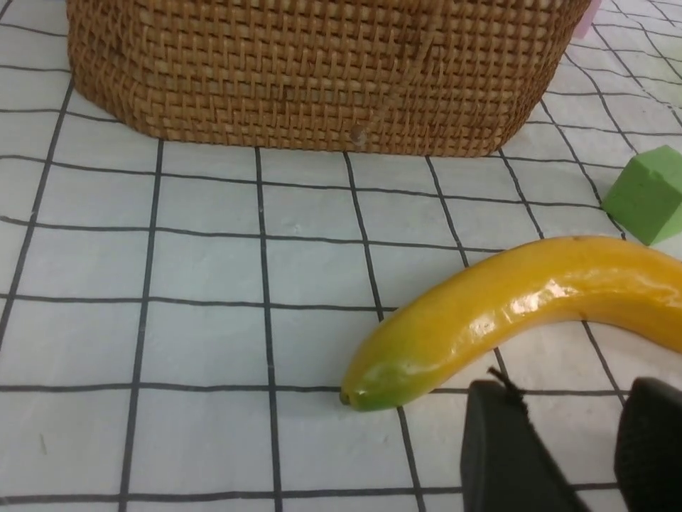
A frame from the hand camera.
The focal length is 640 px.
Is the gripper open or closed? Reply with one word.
Open
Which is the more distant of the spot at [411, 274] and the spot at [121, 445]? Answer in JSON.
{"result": "spot at [411, 274]"}
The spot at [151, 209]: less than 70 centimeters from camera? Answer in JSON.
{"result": true}
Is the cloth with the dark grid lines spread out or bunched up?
It is spread out over the surface.
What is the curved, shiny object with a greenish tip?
It looks like a banana, possibly a plastic one.
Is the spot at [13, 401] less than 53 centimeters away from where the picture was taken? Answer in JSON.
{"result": true}
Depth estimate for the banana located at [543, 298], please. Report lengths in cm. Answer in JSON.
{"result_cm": 25.9}
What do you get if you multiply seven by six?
Seven times six is forty-two.
